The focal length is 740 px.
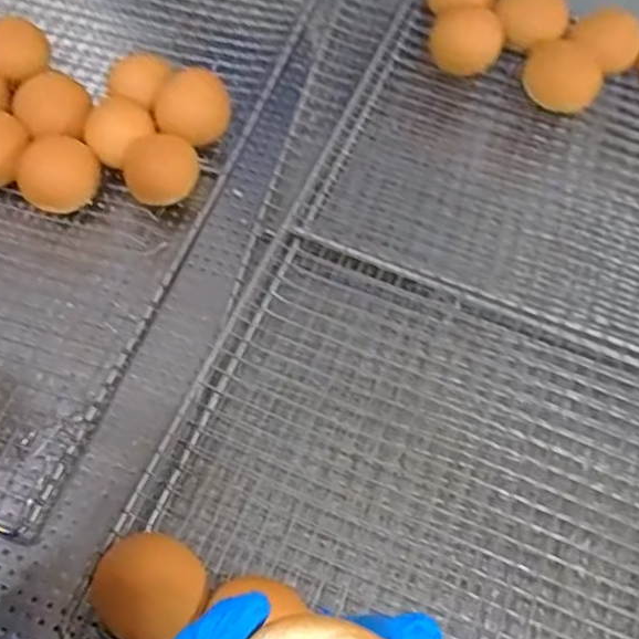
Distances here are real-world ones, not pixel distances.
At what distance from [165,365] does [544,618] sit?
377 millimetres

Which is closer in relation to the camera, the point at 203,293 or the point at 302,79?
the point at 203,293

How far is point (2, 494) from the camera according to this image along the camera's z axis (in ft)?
1.839

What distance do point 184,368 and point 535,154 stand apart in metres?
0.455

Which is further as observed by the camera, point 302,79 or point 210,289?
point 302,79

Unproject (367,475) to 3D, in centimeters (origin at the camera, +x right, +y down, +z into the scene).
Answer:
(4.0, 13.3, 61.8)

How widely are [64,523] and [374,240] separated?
405 mm

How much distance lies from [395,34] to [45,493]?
25.03 inches

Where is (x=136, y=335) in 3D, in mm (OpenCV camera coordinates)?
(-169, 15, 668)

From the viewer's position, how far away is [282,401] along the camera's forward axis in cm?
63.4

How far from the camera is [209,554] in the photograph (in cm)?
54.1

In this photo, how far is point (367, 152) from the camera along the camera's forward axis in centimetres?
82.0

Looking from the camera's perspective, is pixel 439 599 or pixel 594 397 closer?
pixel 439 599

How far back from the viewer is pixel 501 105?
0.888 metres

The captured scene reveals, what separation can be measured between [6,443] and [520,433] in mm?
445

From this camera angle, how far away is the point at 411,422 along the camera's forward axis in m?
0.652

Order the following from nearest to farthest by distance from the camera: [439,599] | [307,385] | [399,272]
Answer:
1. [439,599]
2. [307,385]
3. [399,272]

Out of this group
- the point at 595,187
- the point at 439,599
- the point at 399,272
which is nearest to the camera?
the point at 439,599

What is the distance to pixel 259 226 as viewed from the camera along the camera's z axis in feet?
2.465

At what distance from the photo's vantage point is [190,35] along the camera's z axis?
3.003ft

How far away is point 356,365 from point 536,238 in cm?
25.4

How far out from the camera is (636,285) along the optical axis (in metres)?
0.782

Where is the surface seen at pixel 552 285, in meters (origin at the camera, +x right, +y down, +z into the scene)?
(0.220, -0.026, 0.768)
